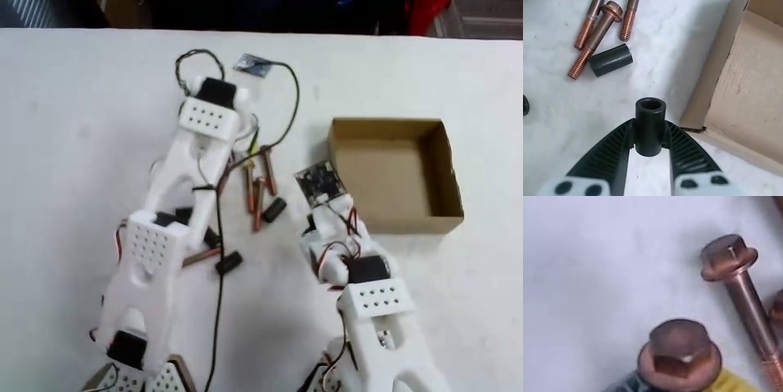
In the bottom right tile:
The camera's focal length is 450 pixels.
Question: Figure out the depth difference between the surface at 752,247 and the closer copper bolt at 680,354
Round it. Answer in a sentence.
Answer: The surface at 752,247 sits deeper in the scene than the copper bolt at 680,354, by 2 in.

Question: Next, the distance between the surface at 767,342 and the copper bolt at 680,354. Round it. Answer in a sentence.
Answer: Measured point to point, the surface at 767,342 and the copper bolt at 680,354 are 3 in apart.

Question: please estimate depth for the surface at 585,373
Round it. Answer in a sentence.
Answer: From the viewpoint of this photo, the surface at 585,373 is 7 in away.

